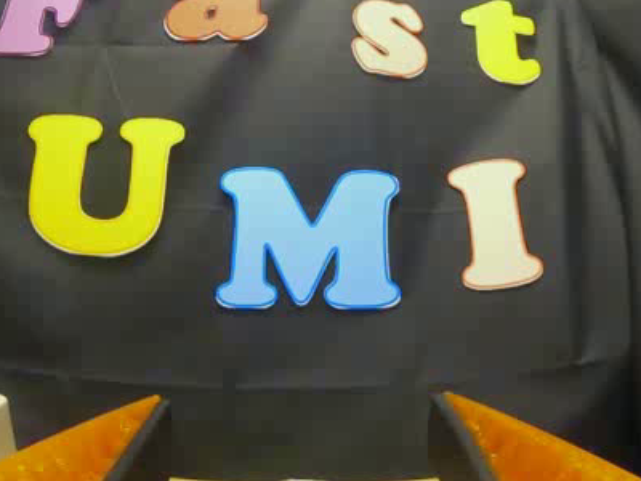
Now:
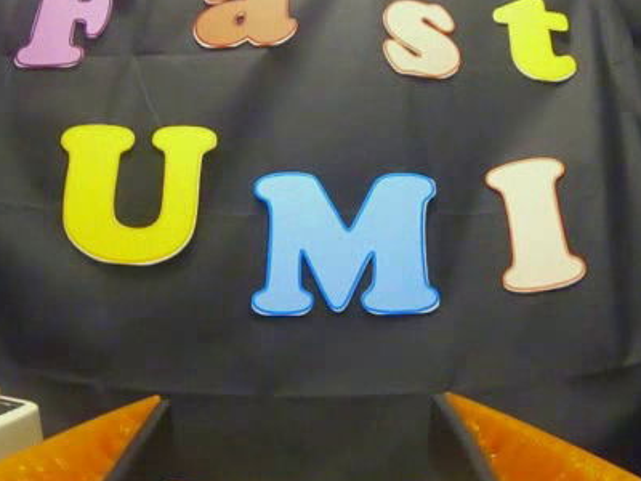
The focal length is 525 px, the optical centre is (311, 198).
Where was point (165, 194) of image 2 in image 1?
[132, 186]
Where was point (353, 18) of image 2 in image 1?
[323, 15]
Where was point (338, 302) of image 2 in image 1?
[302, 296]
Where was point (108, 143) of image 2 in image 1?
[75, 133]
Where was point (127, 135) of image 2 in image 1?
[95, 126]
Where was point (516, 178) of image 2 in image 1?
[478, 178]
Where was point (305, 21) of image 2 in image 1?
[276, 17]
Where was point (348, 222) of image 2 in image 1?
[312, 217]
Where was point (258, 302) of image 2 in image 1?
[223, 295]
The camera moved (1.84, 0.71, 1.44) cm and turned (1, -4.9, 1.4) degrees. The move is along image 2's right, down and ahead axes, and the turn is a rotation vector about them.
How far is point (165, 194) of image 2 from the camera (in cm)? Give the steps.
Match in image 1: (132, 186)
Lens distortion: too large to triangulate
Depth ~ 94.5 cm
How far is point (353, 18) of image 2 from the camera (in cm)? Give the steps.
Match in image 1: (323, 15)
Lens distortion: too large to triangulate
Depth ~ 105.6 cm
